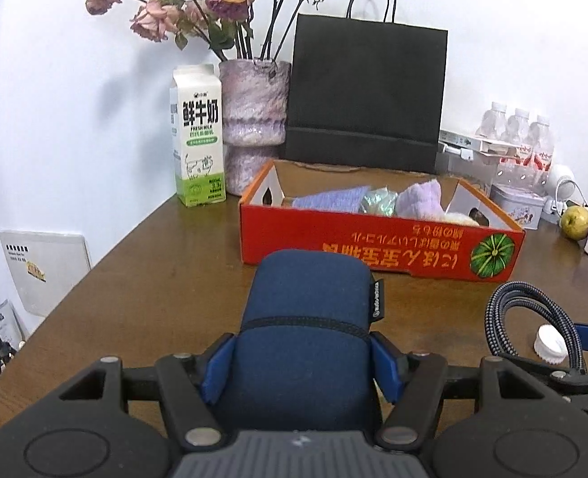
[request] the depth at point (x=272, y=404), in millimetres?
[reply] 113
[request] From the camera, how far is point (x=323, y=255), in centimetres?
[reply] 18.2
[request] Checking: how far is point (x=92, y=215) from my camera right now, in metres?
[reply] 0.761
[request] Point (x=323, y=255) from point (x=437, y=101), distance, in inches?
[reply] 17.2
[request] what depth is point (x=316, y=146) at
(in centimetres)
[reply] 54.5
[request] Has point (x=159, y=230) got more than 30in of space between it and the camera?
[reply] no
